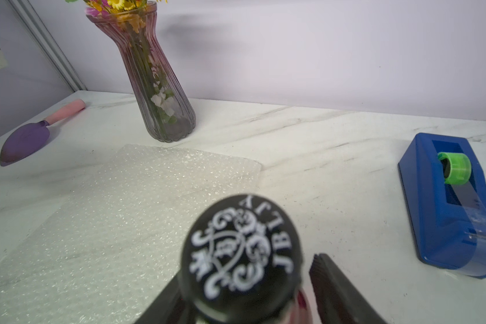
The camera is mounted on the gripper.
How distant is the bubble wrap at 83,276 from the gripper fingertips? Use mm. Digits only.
278
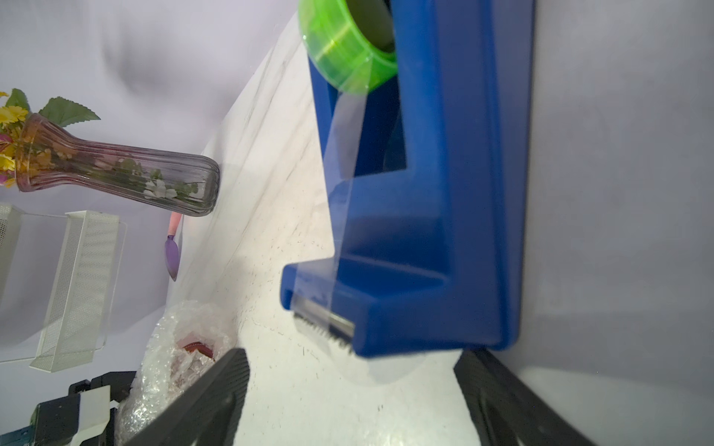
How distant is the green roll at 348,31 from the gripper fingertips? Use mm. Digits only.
103
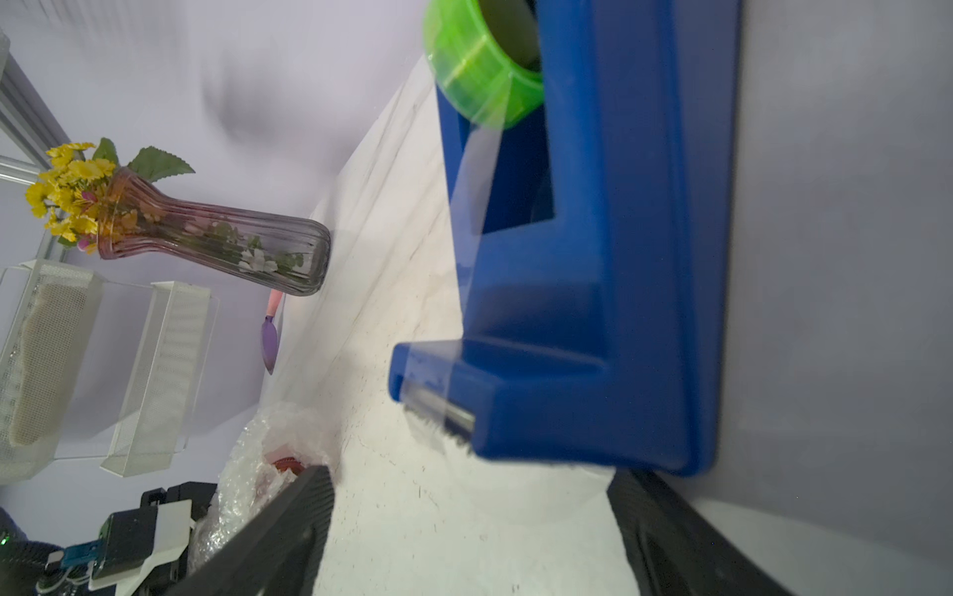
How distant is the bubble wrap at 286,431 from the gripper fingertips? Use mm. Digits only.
255
